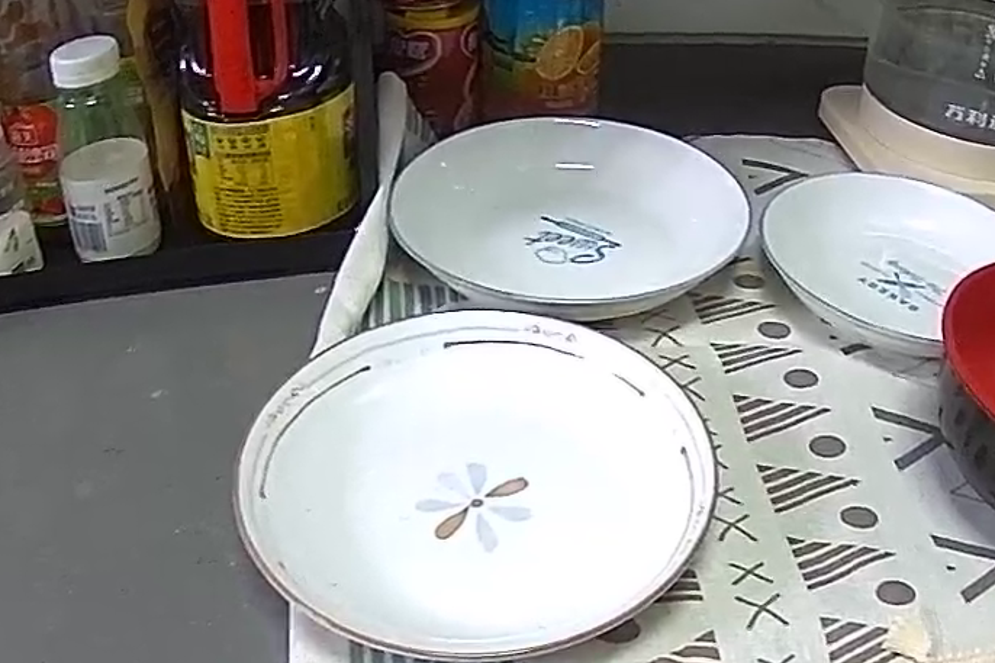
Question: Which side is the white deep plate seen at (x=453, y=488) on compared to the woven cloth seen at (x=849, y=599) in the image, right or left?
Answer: left

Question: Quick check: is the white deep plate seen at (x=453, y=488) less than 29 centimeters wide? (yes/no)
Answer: Yes

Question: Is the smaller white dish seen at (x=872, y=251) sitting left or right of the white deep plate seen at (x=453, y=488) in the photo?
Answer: right

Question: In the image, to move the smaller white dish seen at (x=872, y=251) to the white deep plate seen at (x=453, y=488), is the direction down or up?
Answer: down

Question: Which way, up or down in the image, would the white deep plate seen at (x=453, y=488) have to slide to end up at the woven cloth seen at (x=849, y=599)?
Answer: down

